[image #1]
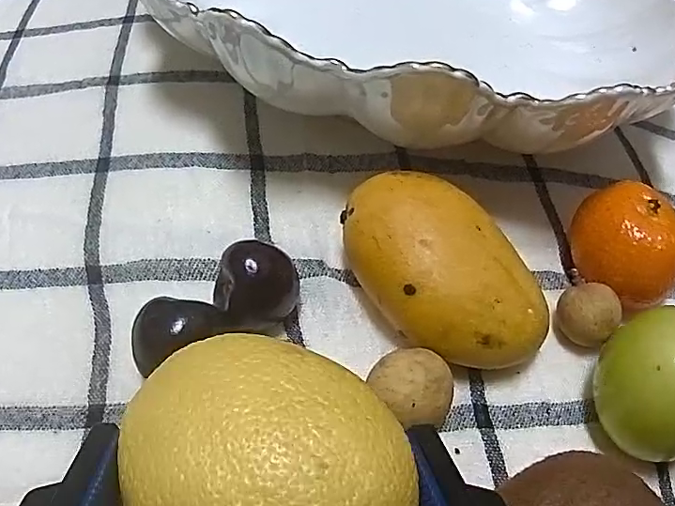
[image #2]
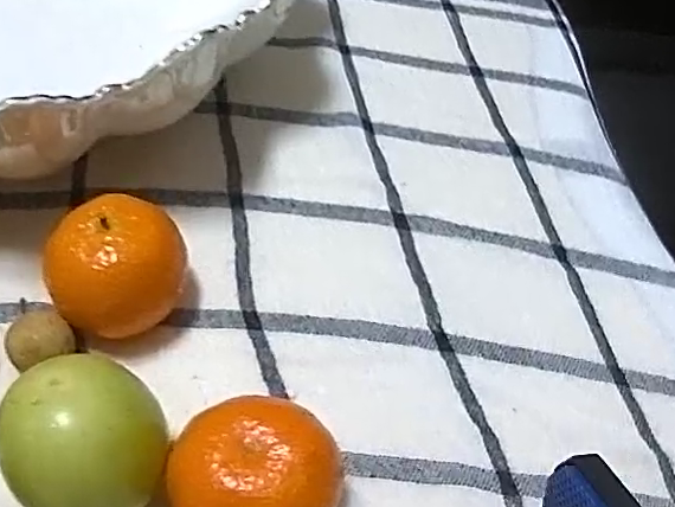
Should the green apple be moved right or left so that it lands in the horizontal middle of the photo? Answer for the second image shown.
right
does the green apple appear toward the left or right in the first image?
right
